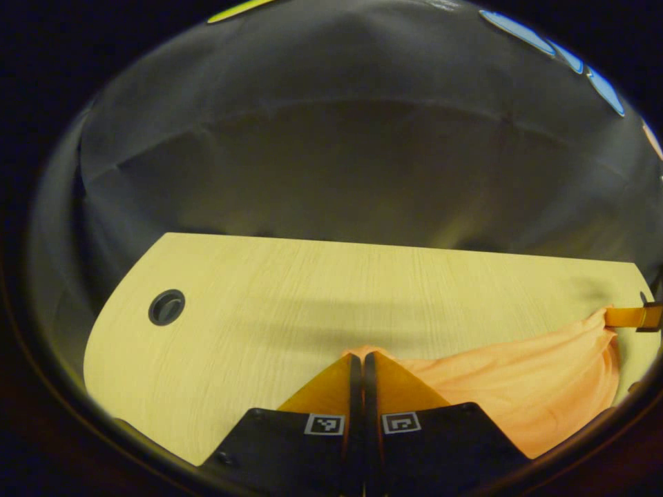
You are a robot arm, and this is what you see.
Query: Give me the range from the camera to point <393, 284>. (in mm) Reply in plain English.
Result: From the viewpoint of this photo, point <393, 284> is 227mm away.
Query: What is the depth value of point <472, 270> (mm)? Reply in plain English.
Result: Point <472, 270> is at a depth of 230mm.
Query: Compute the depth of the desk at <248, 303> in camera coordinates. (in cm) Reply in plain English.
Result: The desk at <248, 303> sits 21.6cm from the camera.
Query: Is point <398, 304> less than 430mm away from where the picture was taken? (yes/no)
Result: yes
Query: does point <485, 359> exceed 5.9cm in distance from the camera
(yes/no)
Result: yes
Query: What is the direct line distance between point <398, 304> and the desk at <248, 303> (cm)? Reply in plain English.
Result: The estimated distance from the desk at <248, 303> to point <398, 304> is 15.6cm.
